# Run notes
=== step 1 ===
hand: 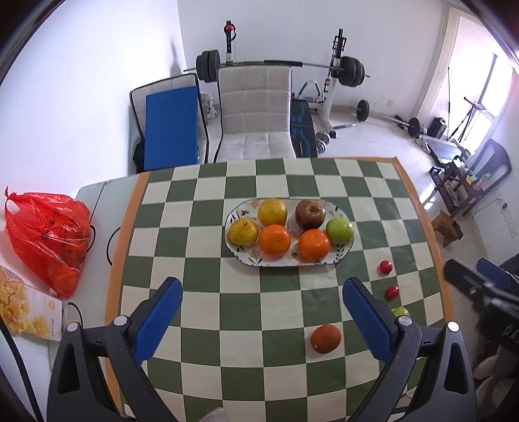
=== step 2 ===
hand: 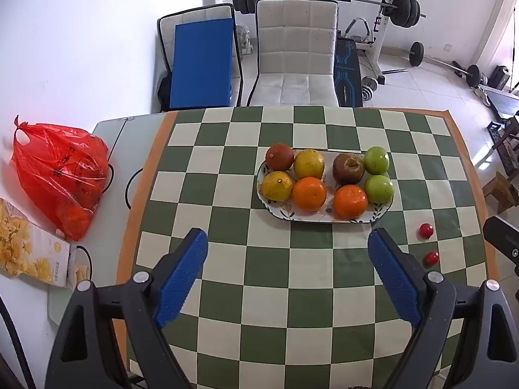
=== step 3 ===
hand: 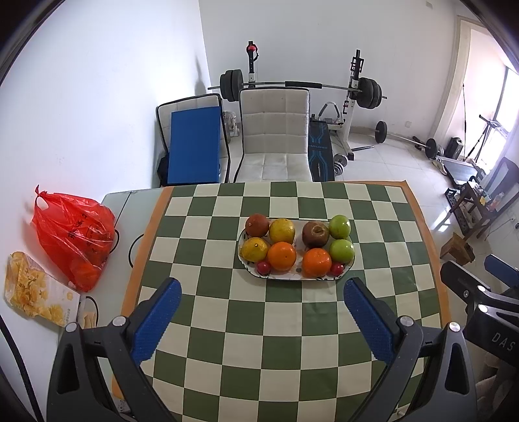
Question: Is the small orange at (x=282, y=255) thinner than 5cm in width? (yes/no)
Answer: No

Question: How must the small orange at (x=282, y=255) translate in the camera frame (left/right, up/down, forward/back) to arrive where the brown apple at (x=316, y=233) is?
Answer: Right: 7.9cm / up: 4.3cm / forward: 2.3cm

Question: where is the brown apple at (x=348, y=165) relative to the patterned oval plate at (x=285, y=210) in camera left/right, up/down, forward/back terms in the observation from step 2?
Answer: Right: 12.0cm / up: 8.5cm / back: 0.7cm

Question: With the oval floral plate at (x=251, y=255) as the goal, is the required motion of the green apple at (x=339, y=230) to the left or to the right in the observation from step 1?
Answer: Left

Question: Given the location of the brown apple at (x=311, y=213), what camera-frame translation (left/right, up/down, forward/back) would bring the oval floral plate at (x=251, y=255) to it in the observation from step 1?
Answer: Right: 11.8cm / up: 8.5cm / back: 0.8cm

